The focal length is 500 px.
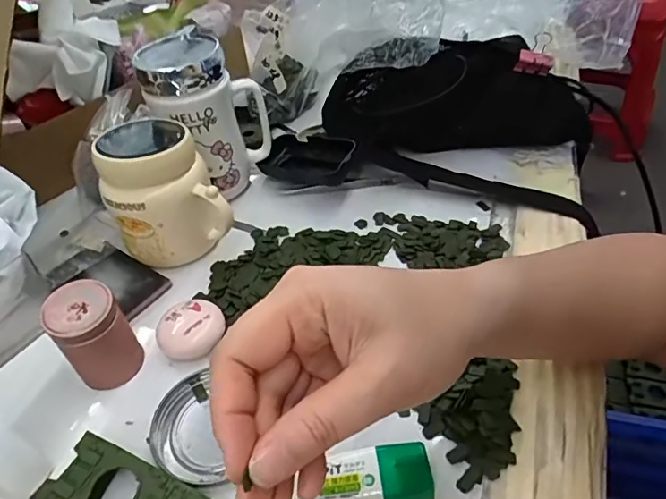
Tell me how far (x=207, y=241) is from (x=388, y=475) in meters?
0.247

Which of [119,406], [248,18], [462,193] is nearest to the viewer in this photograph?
[119,406]

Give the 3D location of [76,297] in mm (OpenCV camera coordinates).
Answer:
(-167, 31, 327)

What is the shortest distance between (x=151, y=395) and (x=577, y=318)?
10.86 inches

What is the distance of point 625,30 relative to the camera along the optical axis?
0.612 m

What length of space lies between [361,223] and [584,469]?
258mm

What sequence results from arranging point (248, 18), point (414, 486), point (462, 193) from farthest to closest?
point (248, 18)
point (462, 193)
point (414, 486)

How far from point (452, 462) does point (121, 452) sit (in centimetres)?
20.0

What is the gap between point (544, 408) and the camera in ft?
1.032

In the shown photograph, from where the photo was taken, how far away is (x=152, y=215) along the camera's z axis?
0.389 m

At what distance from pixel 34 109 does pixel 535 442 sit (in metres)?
0.532

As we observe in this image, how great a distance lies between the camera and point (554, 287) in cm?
25.4

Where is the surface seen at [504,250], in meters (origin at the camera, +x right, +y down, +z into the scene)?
(0.146, 0.001, 0.425)

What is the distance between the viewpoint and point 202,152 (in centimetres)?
45.2

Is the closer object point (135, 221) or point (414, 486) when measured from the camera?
point (414, 486)

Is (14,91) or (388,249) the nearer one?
(388,249)

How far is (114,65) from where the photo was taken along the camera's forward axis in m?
0.534

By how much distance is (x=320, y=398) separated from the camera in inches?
7.19

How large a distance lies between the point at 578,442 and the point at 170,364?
0.902 ft

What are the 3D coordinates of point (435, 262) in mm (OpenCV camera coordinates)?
(85, 11, 414)

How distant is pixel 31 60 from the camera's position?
19.08 inches

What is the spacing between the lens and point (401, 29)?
0.410 metres

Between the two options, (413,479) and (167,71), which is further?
(167,71)
